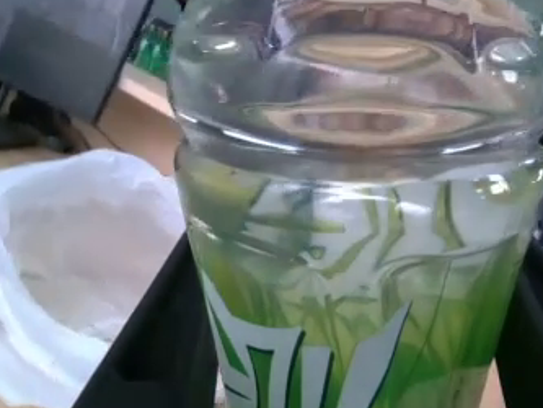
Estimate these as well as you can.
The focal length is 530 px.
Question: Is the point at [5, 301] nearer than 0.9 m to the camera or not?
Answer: Yes

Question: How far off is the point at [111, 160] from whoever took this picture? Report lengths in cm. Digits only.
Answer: 55

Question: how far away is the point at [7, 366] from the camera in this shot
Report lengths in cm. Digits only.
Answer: 39

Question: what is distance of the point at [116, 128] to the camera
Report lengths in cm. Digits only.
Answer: 94

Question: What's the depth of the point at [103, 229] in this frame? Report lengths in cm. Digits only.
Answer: 59

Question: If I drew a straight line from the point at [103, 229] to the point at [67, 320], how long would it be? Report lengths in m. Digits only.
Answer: 0.12

